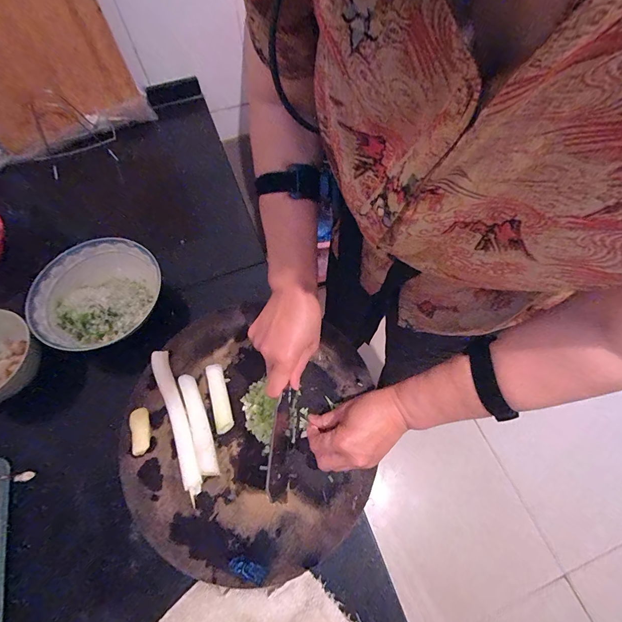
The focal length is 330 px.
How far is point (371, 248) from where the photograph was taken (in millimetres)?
414

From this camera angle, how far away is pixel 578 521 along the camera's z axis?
1116 millimetres

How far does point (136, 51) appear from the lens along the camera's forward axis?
29.88 inches

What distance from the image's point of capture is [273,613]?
38.9 cm

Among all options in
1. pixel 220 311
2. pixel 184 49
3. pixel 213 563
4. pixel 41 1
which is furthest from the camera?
pixel 184 49

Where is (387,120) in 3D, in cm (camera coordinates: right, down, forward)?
(5.0, -12.4, 21.2)

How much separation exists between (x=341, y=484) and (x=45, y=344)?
19.03 inches

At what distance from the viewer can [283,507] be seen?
403 millimetres

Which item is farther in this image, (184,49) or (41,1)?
(184,49)

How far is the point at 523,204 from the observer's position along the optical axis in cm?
19.3

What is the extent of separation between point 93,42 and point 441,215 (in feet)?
3.079

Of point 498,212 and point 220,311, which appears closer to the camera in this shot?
point 498,212

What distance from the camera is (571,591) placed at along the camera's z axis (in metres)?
0.994

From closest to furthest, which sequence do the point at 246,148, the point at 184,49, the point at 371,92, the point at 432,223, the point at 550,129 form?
the point at 550,129, the point at 371,92, the point at 432,223, the point at 184,49, the point at 246,148

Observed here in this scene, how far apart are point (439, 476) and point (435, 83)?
1375 millimetres

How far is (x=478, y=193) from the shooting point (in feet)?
0.654

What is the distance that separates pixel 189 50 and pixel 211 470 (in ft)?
3.182

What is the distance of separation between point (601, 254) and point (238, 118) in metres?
1.026

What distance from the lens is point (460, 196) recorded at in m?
0.206

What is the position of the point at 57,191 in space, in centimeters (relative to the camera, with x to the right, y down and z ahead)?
(-60.3, -28.4, 77.3)

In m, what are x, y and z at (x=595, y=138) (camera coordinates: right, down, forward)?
(0.134, -0.081, 0.154)

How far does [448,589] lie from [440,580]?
0.029 metres
